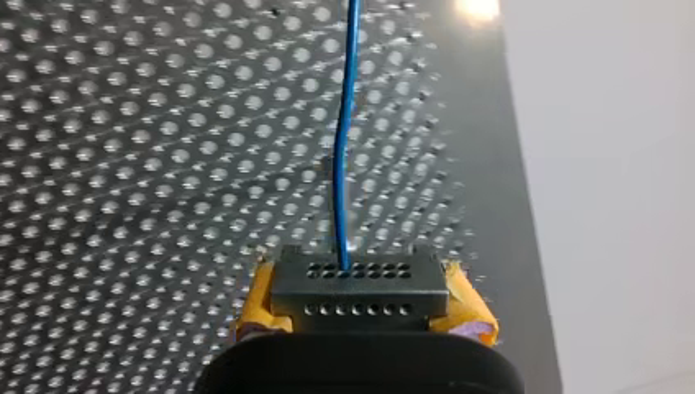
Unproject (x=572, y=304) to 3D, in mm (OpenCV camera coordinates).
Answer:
(182, 76, 404)

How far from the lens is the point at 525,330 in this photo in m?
0.407

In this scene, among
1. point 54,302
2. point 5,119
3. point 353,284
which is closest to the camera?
point 353,284

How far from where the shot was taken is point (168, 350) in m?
0.392

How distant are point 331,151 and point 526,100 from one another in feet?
0.467

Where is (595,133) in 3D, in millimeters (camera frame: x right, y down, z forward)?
(179, -56, 361)

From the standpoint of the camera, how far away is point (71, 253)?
361 millimetres

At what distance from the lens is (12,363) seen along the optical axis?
1.272ft

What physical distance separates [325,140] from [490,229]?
143 millimetres

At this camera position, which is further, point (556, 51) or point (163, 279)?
point (163, 279)

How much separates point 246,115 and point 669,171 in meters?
0.317

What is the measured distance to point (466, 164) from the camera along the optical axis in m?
0.359

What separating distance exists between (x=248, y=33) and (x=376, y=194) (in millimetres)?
140

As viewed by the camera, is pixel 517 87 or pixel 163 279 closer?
pixel 517 87

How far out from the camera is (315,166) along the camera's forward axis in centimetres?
35.2

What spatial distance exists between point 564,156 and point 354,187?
0.512ft

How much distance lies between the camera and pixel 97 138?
0.338 metres

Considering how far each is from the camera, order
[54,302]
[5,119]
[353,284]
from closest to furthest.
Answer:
1. [353,284]
2. [5,119]
3. [54,302]

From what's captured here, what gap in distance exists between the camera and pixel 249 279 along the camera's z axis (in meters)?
0.378

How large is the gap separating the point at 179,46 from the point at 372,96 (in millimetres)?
131

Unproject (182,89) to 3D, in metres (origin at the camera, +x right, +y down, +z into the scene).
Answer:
(-0.111, -0.081, 0.331)

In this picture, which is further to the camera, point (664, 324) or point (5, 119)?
point (664, 324)

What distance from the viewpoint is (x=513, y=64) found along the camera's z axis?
0.341 metres
